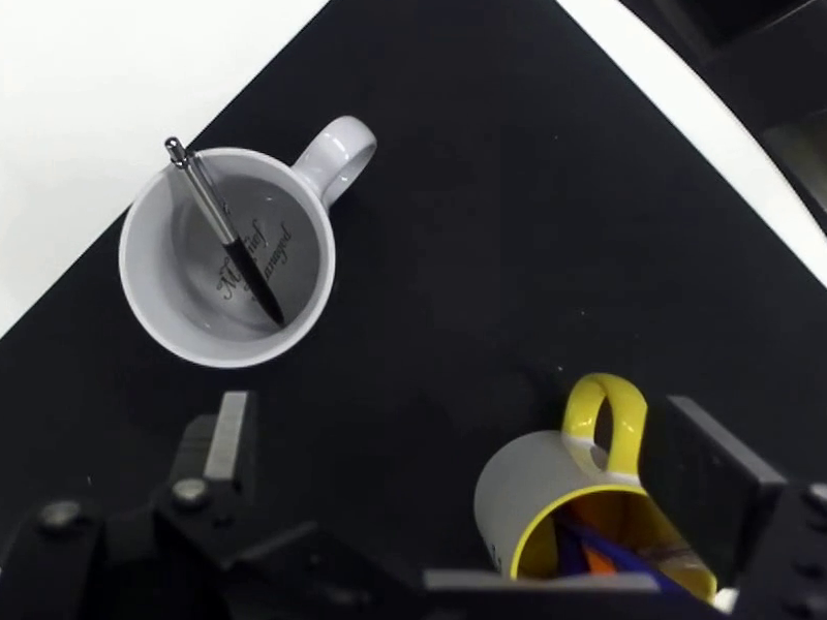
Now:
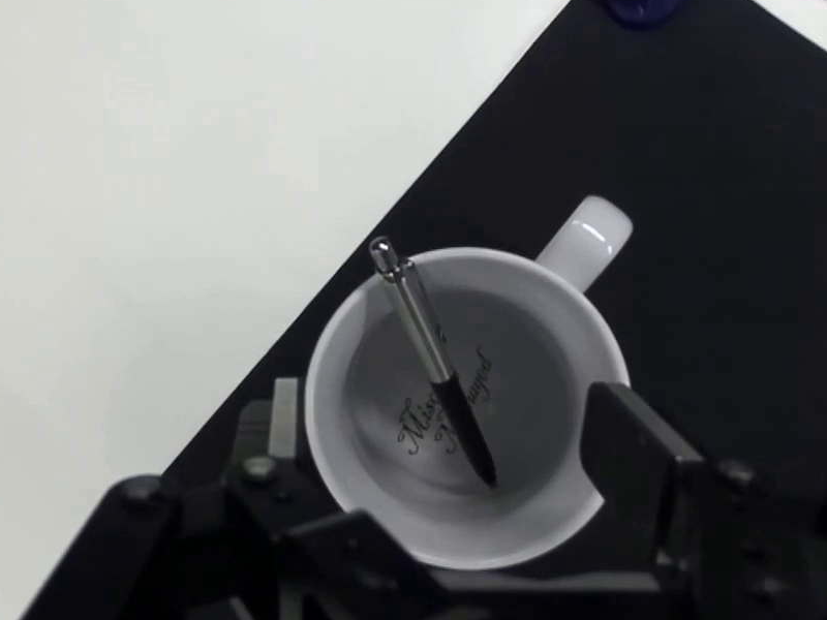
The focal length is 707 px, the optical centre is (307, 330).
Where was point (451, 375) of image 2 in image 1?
[235, 241]
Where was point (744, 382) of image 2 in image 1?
[471, 263]
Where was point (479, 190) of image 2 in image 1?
[297, 96]
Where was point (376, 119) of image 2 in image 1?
[221, 25]
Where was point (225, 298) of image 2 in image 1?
[90, 165]
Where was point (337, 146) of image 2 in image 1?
[188, 45]
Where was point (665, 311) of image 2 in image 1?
[423, 205]
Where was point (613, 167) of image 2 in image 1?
[400, 88]
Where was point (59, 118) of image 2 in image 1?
out of view
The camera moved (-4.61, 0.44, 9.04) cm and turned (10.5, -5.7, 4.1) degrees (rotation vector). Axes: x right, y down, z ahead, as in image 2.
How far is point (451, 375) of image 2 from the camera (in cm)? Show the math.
Match in image 1: (235, 241)
Lens distortion: small
Without the rotation = (235, 241) rotated by (-10.5, 5.7, -4.1) degrees = (304, 374)
Parallax in x = 304 - 451 = -147 px
Pixels from centre = 304 - 307 = -3 px
Depth = (focal length · move right - pixels from centre · move ahead) / parallax = (707 · (-4.61) - (-3) · 9.04) / (-147) = (-3259.27 - (-27.12)) / (-147) = -3232.15 / (-147) = 22.0 cm
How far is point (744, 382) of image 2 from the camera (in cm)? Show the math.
Match in image 1: (471, 263)
Lens distortion: small
Without the rotation = (471, 263) rotated by (-10.5, 5.7, -4.1) degrees = (546, 378)
Parallax in x = 546 - 744 = -198 px
Pixels from centre = 546 - 307 = 239 px
Depth = (focal length · move right - pixels from centre · move ahead) / parallax = (707 · (-4.61) - 239 · 9.04) / (-198) = (-3259.27 - 2160.56) / (-198) = -5419.83 / (-198) = 27.4 cm
